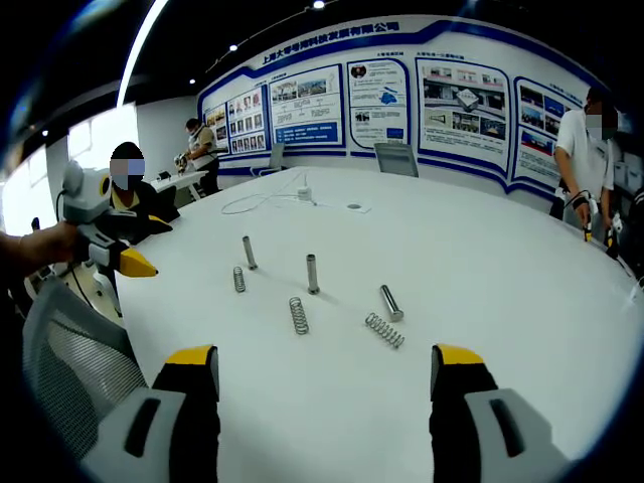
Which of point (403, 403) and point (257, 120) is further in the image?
point (257, 120)

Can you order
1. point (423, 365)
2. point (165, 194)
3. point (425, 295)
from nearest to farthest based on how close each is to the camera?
point (423, 365)
point (425, 295)
point (165, 194)

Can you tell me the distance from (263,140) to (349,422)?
11.241ft

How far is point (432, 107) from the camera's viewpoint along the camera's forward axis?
1.509 metres

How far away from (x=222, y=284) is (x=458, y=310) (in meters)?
0.355

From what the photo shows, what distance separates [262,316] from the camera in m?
0.254

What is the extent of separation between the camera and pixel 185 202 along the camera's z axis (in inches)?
103.68

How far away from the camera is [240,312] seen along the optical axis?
26.0 centimetres

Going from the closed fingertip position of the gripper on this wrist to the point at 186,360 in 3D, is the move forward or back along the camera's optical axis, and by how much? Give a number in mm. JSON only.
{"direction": "back", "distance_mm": 45}

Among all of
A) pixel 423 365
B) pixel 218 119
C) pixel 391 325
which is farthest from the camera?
pixel 218 119

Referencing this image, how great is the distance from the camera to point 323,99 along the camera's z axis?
206.2 centimetres

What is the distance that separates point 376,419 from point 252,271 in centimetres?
28.7

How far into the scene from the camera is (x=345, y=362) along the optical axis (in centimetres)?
19.4

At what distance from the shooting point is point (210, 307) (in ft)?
0.871

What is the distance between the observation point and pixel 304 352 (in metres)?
0.207

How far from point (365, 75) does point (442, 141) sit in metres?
1.066

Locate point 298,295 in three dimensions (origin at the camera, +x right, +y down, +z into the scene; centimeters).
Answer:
(-3.8, 6.4, 28.7)

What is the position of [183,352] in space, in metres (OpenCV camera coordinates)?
(-0.077, 0.056, 0.086)

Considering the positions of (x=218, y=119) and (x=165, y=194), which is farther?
(x=218, y=119)

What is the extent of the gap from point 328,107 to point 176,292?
8.265 feet

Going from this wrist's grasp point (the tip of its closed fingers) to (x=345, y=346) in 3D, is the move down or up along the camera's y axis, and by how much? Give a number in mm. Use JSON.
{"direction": "down", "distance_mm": 44}

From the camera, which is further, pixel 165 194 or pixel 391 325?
pixel 165 194

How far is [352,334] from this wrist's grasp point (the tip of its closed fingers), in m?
0.110

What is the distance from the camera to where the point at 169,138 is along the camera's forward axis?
3.112 m

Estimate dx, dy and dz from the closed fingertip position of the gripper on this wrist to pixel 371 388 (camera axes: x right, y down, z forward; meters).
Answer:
(0.039, 0.070, 0.040)

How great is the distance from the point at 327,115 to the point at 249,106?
151.5 centimetres

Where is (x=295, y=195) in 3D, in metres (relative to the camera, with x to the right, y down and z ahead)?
(-0.107, -0.187, 0.718)
